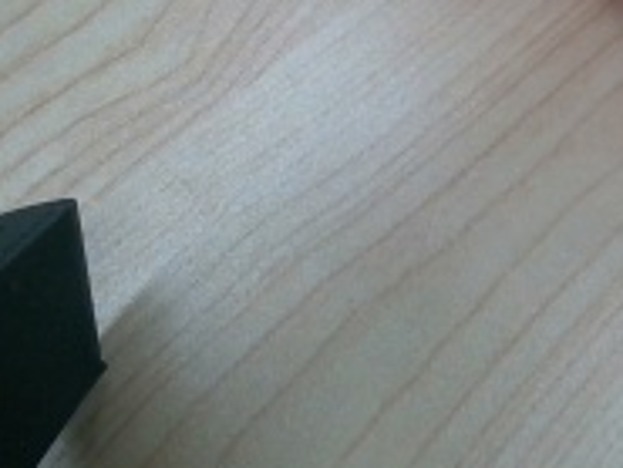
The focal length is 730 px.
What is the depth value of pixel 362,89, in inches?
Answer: 4.5 in.
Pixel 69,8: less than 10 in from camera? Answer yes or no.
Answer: Yes.
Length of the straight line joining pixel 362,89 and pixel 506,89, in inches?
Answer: 0.9 in.
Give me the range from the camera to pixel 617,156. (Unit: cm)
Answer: 10.5 cm.
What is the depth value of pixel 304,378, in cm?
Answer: 9.6 cm.
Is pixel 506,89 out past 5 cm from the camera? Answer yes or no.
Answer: Yes.
